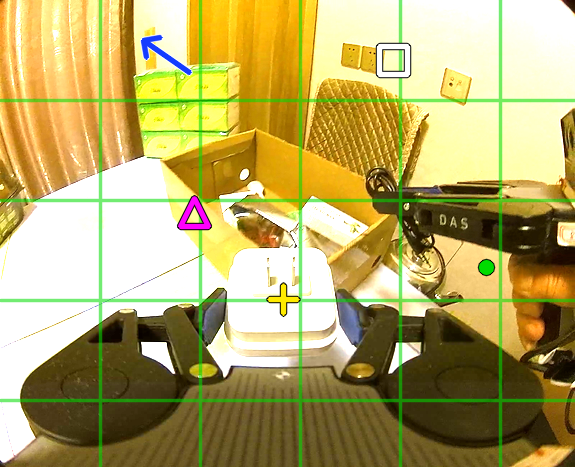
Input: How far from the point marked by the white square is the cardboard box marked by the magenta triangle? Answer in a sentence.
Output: As the crow flies, the cardboard box marked by the magenta triangle to the point marked by the white square is 75.5 cm.
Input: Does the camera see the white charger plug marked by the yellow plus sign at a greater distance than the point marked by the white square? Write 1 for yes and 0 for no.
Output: 0
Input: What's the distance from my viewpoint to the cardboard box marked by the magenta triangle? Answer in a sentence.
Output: Along the camera's viewing axis, the cardboard box marked by the magenta triangle is 36.8 cm out.
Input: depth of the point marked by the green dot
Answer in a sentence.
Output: The range from the camera to the point marked by the green dot is 68.6 cm.
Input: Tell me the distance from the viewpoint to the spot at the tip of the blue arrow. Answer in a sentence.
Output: The spot at the tip of the blue arrow sits 85.6 cm from the camera.
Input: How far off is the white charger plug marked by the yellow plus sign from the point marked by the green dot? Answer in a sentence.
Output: Taking depth into account, the point marked by the green dot and the white charger plug marked by the yellow plus sign are 87.0 cm apart.
